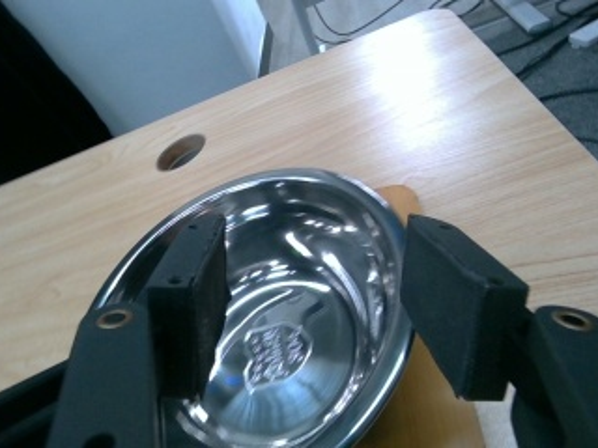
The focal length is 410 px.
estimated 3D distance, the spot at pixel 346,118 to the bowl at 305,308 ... 16.1 cm
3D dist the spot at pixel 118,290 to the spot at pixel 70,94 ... 175.3 cm
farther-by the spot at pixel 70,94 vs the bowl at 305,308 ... 143.1 cm
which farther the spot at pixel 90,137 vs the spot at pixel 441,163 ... the spot at pixel 90,137
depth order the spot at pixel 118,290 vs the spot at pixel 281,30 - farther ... the spot at pixel 281,30
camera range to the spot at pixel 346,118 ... 28.9 cm
